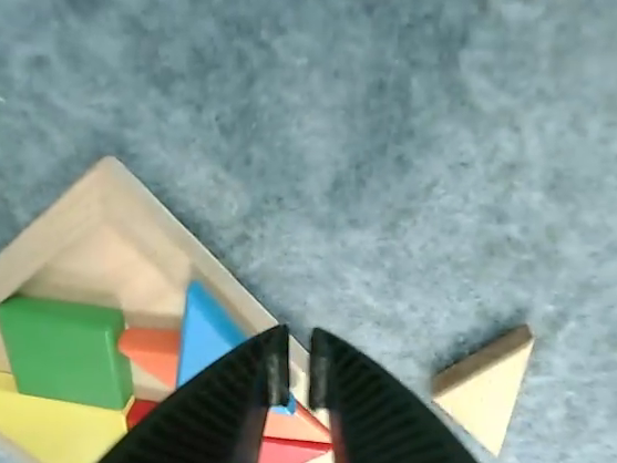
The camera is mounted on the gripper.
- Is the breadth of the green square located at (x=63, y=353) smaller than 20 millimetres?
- no
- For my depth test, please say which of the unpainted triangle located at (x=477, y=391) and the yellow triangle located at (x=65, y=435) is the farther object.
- the yellow triangle
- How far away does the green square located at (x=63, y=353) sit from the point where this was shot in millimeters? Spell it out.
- one hundred fifty-two millimetres
